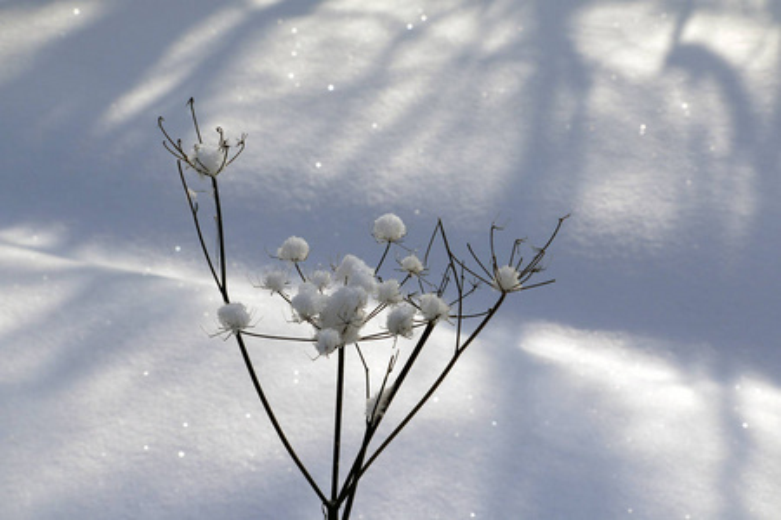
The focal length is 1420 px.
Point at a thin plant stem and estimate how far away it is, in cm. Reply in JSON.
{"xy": [431, 389], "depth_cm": 70.9}
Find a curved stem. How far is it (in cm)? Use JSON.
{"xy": [275, 420], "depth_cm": 68.4}
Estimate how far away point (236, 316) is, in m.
0.672
